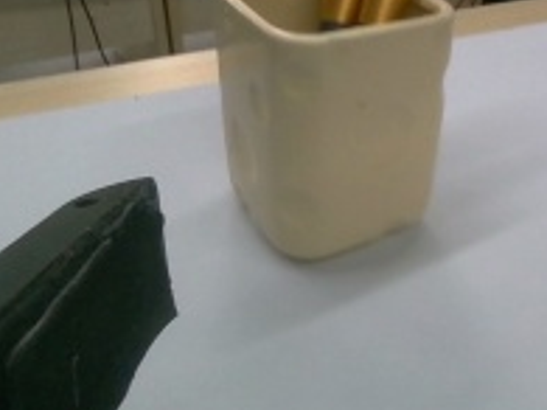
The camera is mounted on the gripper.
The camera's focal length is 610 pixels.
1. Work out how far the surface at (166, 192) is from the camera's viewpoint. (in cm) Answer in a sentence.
The surface at (166, 192) sits about 32.8 centimeters away.
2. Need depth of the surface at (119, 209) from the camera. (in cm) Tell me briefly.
Roughly 8.6 centimeters from the viewpoint.
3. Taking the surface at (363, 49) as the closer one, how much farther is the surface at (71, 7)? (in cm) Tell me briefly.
By about 119.1 centimeters.
